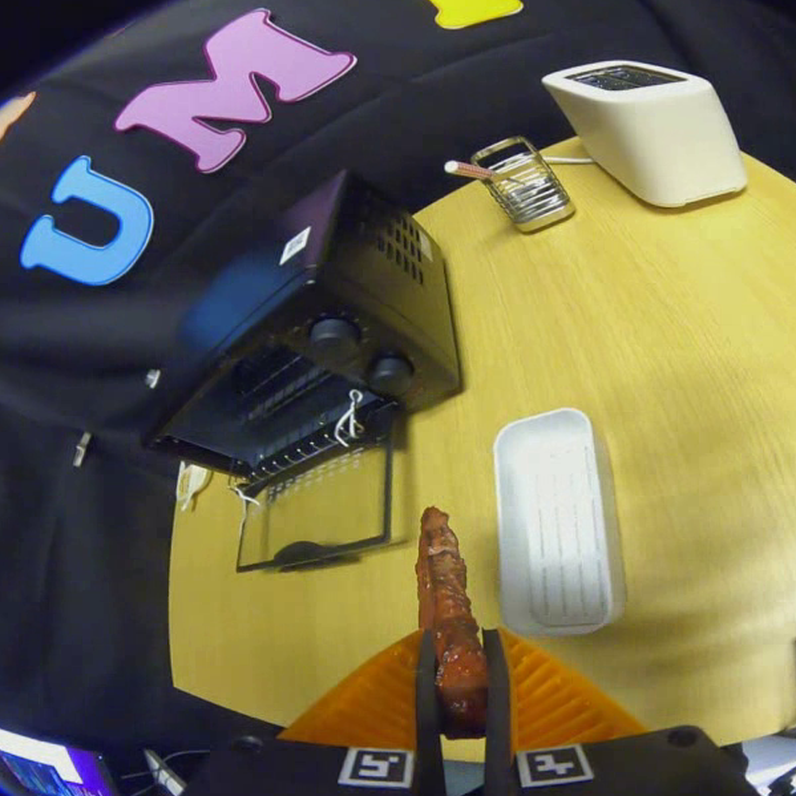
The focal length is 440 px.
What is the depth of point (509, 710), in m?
0.085
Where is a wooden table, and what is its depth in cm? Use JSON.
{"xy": [763, 403], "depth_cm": 25.2}
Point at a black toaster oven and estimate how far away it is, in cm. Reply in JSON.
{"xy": [318, 330], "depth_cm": 28.5}
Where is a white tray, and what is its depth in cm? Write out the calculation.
Pixel: (557, 522)
Edge pixels: (497, 527), (618, 518)
Size in the image = √((618 - 497)² + (527 - 518)²) = 121 px
Actual size ≈ 7.9 cm
Depth = focal length · actual size / size in the image = 440 · 7.9 / 121 = 28.7 cm
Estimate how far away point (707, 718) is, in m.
0.192
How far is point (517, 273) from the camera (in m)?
0.437
